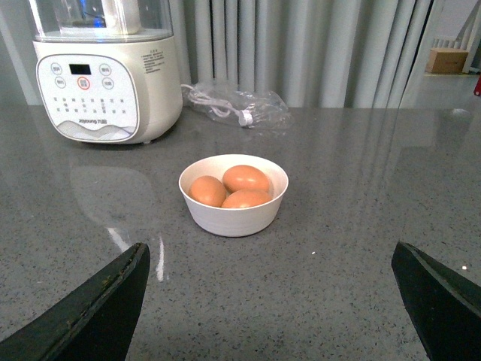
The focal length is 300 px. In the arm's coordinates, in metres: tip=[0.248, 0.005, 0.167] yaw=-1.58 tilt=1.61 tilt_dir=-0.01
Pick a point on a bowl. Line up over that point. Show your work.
Bowl: pixel (234, 216)
Going straight down, the gripper lands: below the picture
Offset right in the picture ≈ -0.018 m
Offset up in the picture ≈ 0.162 m
Picture right, in the arm's axes = (cos(yaw), sin(yaw)) = (cos(-1.58), sin(-1.58)) = (-0.009, -1.000)
Picture up, in the arm's axes = (-sin(yaw), cos(yaw)) = (1.000, -0.009)
Move = offset right × picture right + offset up × picture up = -0.018 × (-0.009, -1.000) + 0.162 × (1.000, -0.009) = (0.162, 0.017) m
Goal = tip + move = (0.248, 0.005) + (0.162, 0.017) = (0.410, 0.022) m
Distance to move = √(0.162² + 0.017²) = 0.163 m
Lined up to begin with (within 0.02 m)? 0.163 ≥ 0.02, so no
